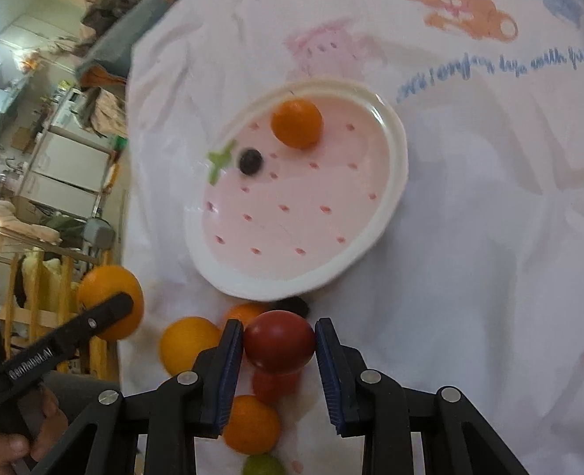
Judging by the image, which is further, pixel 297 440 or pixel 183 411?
pixel 297 440

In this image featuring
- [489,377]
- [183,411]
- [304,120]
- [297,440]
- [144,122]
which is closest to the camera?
[183,411]

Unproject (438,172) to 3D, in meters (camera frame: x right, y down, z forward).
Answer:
(0.094, -0.043, 0.153)

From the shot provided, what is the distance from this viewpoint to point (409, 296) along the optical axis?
0.474ft

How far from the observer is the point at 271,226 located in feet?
0.72

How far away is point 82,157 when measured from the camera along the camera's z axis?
1.90 metres

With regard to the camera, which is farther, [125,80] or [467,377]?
[125,80]

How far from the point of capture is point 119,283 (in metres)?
0.18

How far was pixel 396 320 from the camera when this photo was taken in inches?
5.68

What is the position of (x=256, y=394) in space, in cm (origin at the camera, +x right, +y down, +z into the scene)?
(-2.3, 10.4, 15.8)

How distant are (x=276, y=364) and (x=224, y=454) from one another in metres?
0.14

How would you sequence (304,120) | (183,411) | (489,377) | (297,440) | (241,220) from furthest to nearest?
(241,220) → (304,120) → (297,440) → (489,377) → (183,411)

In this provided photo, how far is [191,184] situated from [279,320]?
0.22 meters

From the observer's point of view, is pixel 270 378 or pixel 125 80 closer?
pixel 270 378

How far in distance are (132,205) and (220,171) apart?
0.17 meters

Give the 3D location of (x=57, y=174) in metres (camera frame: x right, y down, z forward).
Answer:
(-2.026, -0.610, 1.660)

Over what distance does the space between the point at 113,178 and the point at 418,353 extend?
2.51 metres

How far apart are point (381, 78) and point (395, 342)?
0.21 meters

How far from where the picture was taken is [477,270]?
12.4 cm

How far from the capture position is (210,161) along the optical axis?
10.17 inches

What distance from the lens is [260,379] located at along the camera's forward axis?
0.16 m

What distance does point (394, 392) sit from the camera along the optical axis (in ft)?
0.21

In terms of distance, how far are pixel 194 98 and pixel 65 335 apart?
34.3cm
